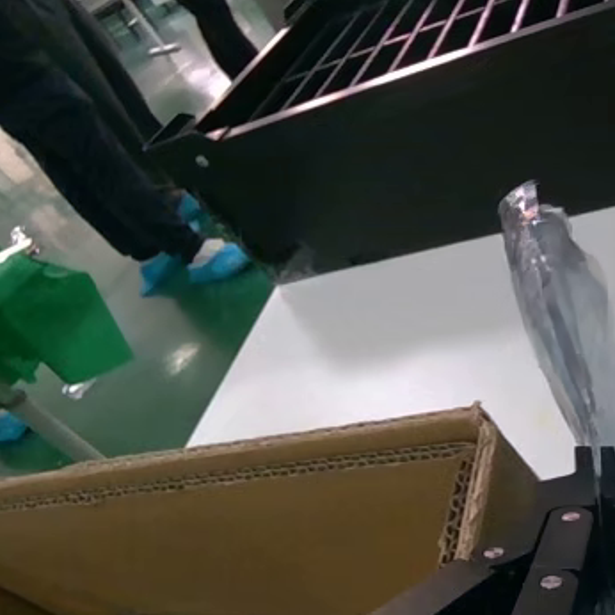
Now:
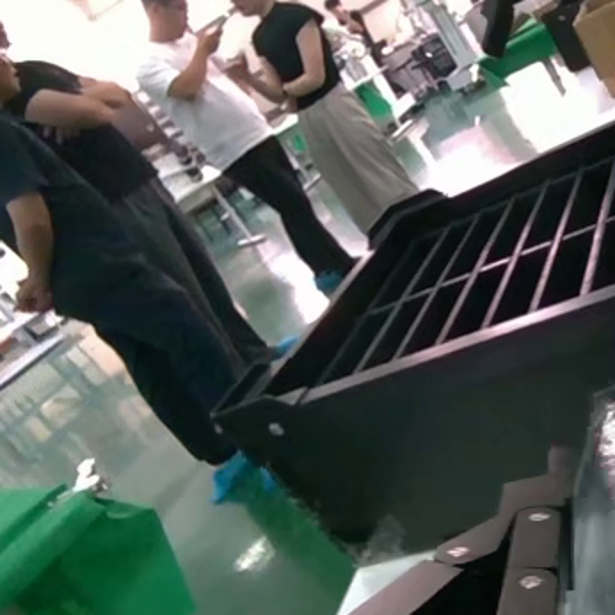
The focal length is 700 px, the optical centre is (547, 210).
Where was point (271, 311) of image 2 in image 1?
hidden
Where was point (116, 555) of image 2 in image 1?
[57, 308]
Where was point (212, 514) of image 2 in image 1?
[143, 304]
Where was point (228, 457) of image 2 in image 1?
[153, 254]
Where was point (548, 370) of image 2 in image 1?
[430, 113]
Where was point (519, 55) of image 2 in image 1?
out of view
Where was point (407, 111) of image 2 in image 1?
out of view
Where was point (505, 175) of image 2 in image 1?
out of view
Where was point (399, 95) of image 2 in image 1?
out of view
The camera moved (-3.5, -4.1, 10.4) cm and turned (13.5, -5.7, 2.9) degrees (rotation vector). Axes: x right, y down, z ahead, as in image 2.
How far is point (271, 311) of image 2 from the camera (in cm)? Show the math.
Same point in image 1: hidden, so can't triangulate
Estimated depth ≈ 382.3 cm
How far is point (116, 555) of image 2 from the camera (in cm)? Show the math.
Same point in image 1: (57, 308)
Lens distortion: too large to triangulate
Estimated depth ≈ 96.1 cm
